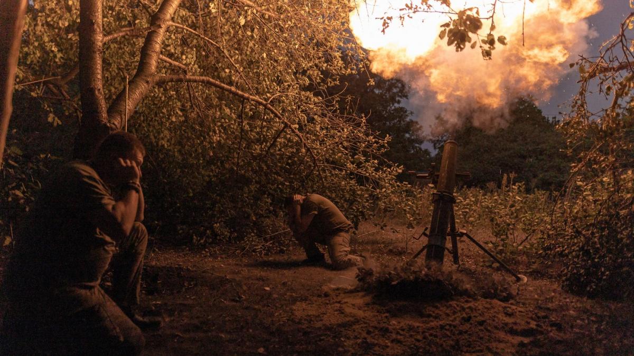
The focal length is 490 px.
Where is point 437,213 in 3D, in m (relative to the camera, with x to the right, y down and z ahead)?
(1.44, 0.43, 5.84)

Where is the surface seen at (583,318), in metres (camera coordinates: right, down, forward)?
(2.57, 1.36, 4.72)

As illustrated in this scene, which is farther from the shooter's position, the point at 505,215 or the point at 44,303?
the point at 505,215

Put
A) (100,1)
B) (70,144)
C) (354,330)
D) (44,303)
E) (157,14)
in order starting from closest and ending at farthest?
1. (44,303)
2. (354,330)
3. (100,1)
4. (157,14)
5. (70,144)

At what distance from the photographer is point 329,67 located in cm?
889

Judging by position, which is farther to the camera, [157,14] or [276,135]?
[276,135]

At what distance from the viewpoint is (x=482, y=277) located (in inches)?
206

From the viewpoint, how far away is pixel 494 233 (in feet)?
28.0

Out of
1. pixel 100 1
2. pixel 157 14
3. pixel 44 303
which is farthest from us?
pixel 157 14

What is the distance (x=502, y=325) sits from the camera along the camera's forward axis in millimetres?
4270

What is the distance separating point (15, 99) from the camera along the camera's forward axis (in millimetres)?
9945

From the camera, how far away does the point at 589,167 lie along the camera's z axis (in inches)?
293

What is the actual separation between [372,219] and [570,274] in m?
7.42

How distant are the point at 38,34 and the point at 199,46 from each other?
7.86 feet

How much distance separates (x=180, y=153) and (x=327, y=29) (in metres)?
3.38

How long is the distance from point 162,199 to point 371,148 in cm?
385

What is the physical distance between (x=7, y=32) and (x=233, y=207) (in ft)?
18.6

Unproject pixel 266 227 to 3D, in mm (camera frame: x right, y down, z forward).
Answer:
(-952, 928, 9227)

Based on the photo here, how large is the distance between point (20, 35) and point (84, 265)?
1663 mm

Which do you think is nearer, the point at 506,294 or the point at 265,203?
the point at 506,294

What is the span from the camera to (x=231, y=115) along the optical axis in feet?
27.3

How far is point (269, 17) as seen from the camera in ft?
28.0

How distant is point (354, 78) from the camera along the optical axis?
22938 millimetres
